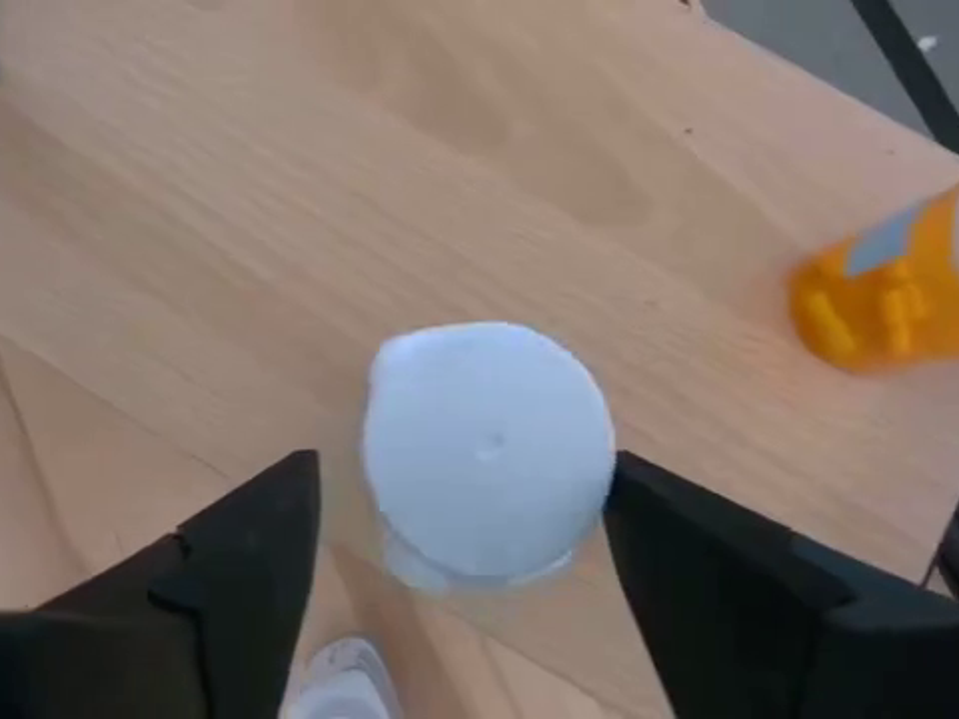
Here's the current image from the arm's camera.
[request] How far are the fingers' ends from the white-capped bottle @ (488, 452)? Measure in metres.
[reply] 0.012 m from the fingertips.
